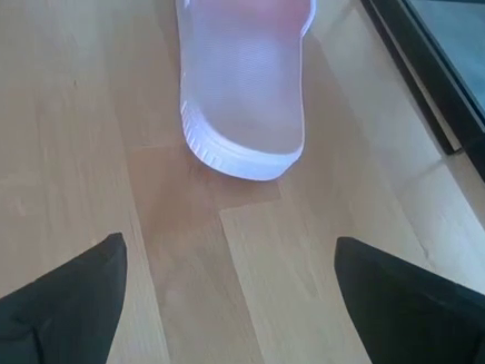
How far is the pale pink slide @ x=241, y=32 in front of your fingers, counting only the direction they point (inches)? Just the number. 7.7
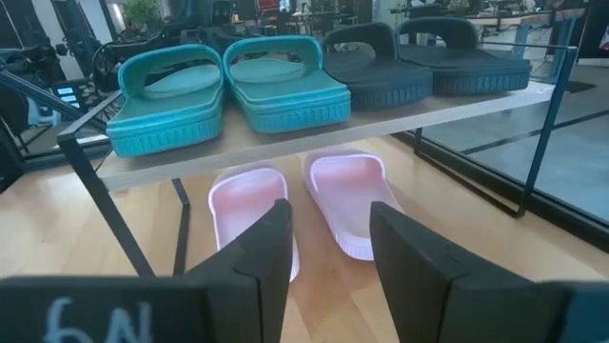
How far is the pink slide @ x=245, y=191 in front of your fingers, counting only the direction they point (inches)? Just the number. 10.3
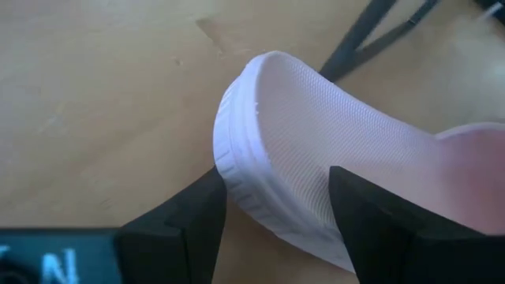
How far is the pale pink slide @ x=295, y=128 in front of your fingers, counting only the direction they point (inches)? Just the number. 0.7
